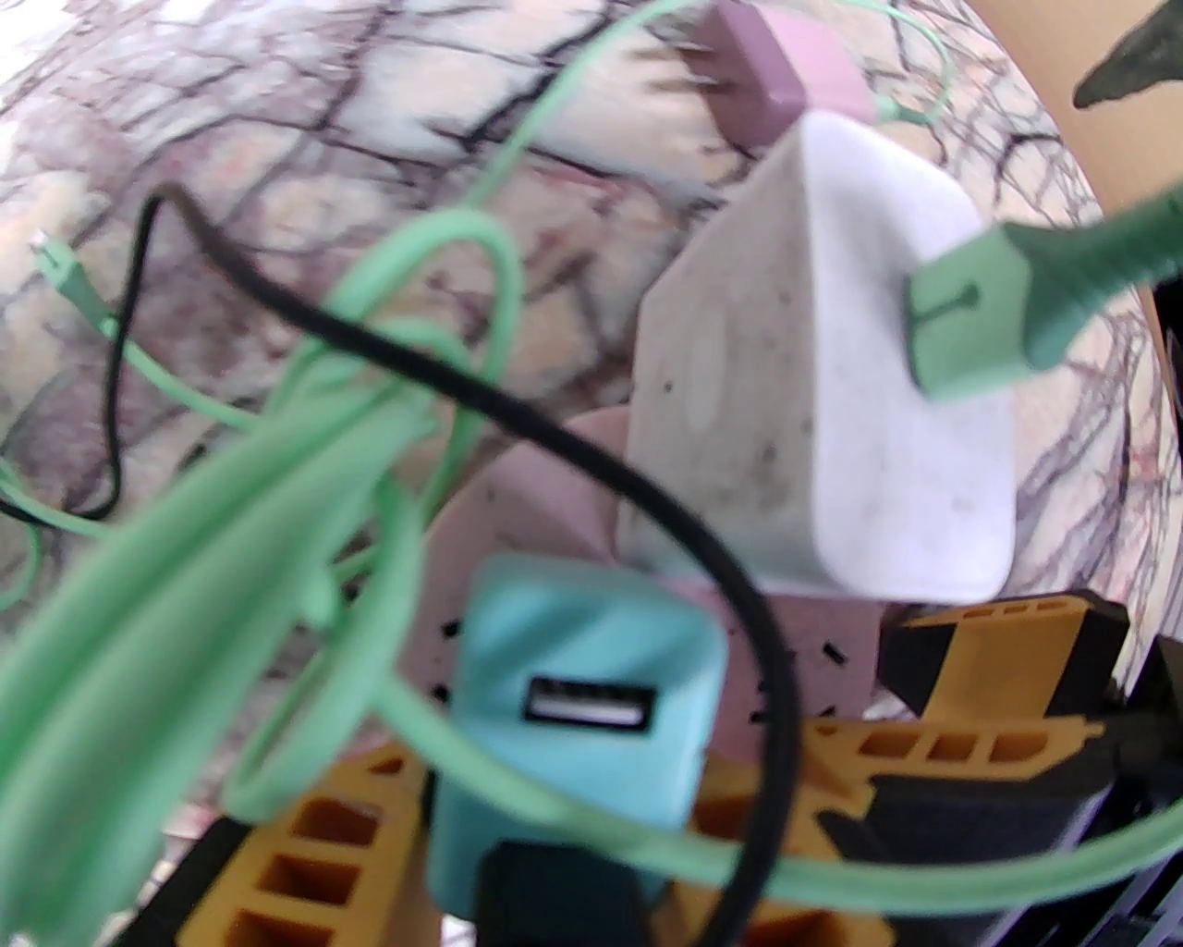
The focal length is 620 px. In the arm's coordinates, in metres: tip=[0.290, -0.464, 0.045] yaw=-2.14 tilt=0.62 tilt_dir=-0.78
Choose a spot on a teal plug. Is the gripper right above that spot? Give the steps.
Teal plug: at (582, 704)
Spot straight below the gripper: (508, 741)
Gap right in the picture ~ 0.003 m
Gap up in the picture ~ 0.016 m
Picture right, in the arm's axes = (cos(yaw), sin(yaw)) = (cos(-2.14), sin(-2.14)) = (-0.539, -0.842)
Picture up, in the arm's axes = (-sin(yaw), cos(yaw)) = (0.842, -0.539)
Move = gap right * picture right + gap up * picture up = 0.003 * (-0.539, -0.842) + 0.016 * (0.842, -0.539) = (0.012, -0.011) m
Goal = tip + move = (0.290, -0.464) + (0.012, -0.011) = (0.302, -0.475) m
Length of the move = sqrt(0.012**2 + (-0.011)**2) = 0.016 m
Lined up (within 0.02 m)? 0.016 < 0.02, so yes
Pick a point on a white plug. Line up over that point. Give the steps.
White plug: at (813, 371)
Spot straight below the gripper: (508, 741)
Gap right in the picture ~ 0.021 m
Gap up in the picture ~ 0.048 m
Picture right, in the arm's axes = (cos(yaw), sin(yaw)) = (cos(-2.14), sin(-2.14)) = (-0.539, -0.842)
Picture up, in the arm's axes = (-sin(yaw), cos(yaw)) = (0.842, -0.539)
Move = gap right * picture right + gap up * picture up = 0.021 * (-0.539, -0.842) + 0.048 * (0.842, -0.539) = (0.029, -0.044) m
Goal = tip + move = (0.290, -0.464) + (0.029, -0.044) = (0.319, -0.508) m
Length of the move = sqrt(0.029**2 + (-0.044)**2) = 0.053 m
Already lined up (within 0.02 m)? 0.053 >= 0.02, so no
